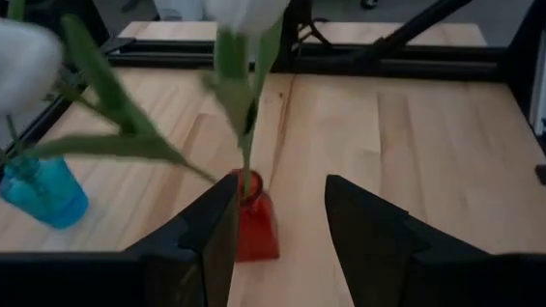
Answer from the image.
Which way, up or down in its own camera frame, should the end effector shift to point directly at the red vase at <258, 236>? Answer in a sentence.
In the camera picture, the vertical way to aim at the red vase at <258, 236> is down.
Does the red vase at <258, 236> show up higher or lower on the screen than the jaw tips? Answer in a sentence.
In the frame, the red vase at <258, 236> appears lower than the jaw tips.
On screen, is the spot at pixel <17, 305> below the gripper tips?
Yes.
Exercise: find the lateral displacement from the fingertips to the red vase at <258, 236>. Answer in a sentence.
Seen from the wrist camera, the red vase at <258, 236> is offset from the fingertips by 0.9 cm to the left.
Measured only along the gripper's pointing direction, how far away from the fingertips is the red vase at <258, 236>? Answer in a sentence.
The approach-axis offset between the TCP and the red vase at <258, 236> is 14.6 cm.
